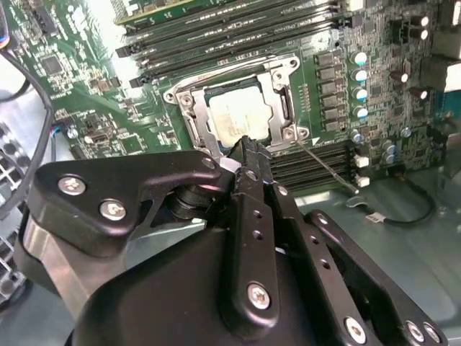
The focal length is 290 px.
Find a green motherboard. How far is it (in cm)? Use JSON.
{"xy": [138, 73], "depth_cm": 20.7}
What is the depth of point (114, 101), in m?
0.22
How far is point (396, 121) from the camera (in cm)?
22.7
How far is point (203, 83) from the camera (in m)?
0.21
